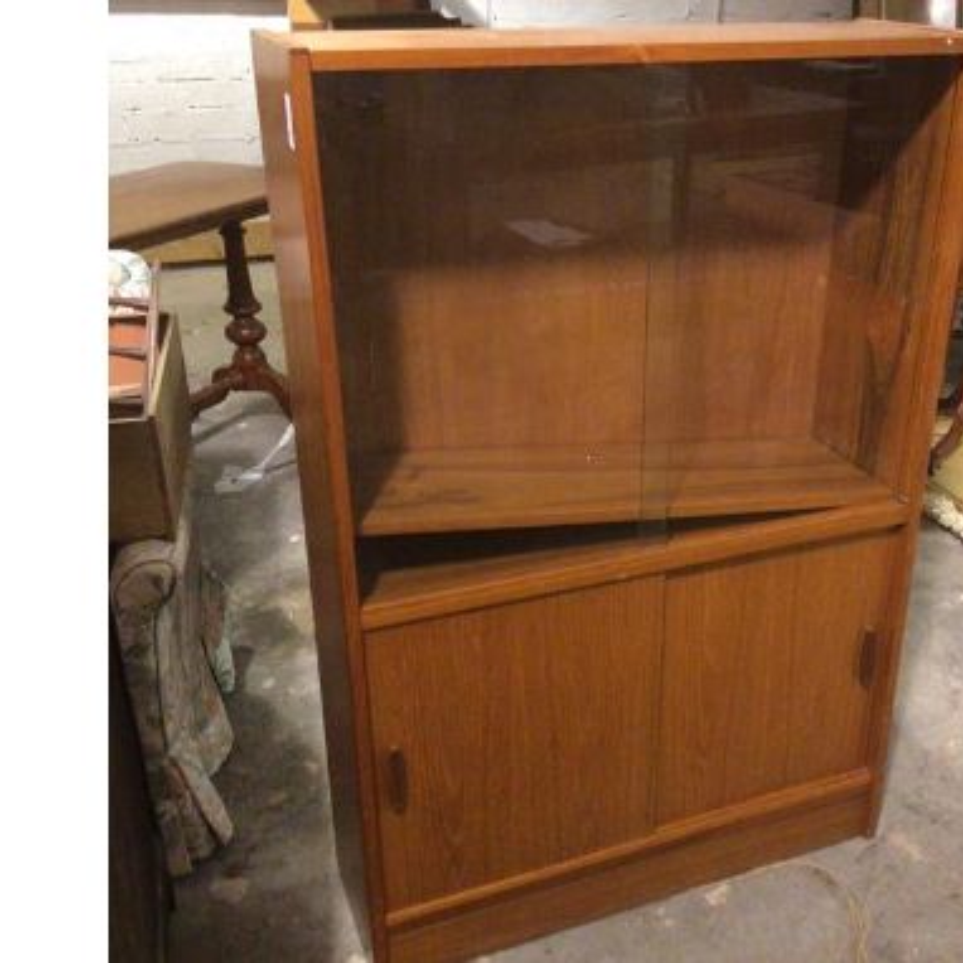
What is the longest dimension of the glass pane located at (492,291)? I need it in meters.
About 0.53 m.
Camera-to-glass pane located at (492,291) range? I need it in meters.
It's roughly 1.95 m from the lens.
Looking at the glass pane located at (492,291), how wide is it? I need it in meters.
About 0.36 m, judging by the image.
